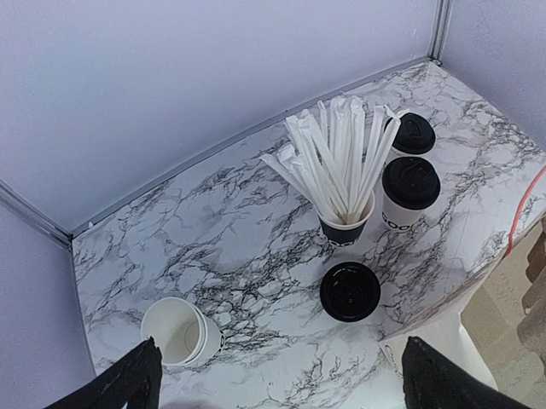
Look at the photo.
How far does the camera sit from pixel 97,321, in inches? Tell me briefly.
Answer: It's roughly 18.3 inches from the lens.
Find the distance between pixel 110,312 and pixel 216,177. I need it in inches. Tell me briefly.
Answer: I'd say 13.9 inches.
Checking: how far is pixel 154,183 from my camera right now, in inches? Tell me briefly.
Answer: It's roughly 24.3 inches from the lens.
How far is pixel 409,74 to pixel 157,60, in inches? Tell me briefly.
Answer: ~25.2 inches
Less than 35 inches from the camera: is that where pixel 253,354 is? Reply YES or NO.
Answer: YES
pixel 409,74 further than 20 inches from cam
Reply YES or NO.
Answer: YES
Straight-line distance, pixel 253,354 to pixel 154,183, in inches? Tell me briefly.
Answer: Somewhere around 16.9 inches.
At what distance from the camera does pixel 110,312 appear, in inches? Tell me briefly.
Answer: 18.6 inches or so.
